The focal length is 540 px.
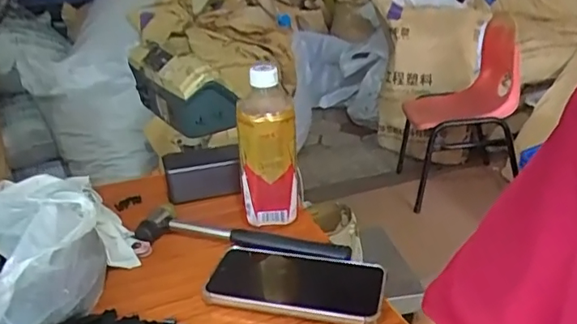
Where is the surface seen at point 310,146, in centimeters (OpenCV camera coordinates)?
(8.9, -6.3, 216.0)

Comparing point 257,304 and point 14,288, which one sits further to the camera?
point 257,304

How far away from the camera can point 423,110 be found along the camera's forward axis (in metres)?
1.720

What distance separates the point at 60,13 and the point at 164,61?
170.0 cm

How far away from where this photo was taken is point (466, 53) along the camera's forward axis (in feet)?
6.414

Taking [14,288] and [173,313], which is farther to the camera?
[173,313]

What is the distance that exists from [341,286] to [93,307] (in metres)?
0.301

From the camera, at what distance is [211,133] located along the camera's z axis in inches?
39.01

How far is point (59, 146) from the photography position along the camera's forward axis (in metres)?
1.681

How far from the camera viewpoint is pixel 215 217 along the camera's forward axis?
0.661 metres

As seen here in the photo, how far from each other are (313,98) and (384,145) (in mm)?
571

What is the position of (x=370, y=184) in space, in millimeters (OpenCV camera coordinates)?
(294, 80, 1937)

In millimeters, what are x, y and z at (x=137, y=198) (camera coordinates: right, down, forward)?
(-193, 46, 693)

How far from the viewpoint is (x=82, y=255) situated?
0.475 metres

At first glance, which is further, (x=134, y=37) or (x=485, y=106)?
(x=134, y=37)

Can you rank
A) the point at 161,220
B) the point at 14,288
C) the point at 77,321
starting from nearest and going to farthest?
1. the point at 14,288
2. the point at 77,321
3. the point at 161,220

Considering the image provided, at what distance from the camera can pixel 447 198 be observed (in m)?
1.901

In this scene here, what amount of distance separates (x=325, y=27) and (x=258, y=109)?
6.553 feet

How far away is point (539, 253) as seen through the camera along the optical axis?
11.15 inches

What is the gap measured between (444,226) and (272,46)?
851 millimetres

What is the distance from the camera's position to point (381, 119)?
2.080 meters

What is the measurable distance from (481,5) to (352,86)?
575mm

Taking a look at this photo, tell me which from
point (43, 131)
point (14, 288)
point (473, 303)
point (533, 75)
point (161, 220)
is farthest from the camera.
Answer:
point (533, 75)
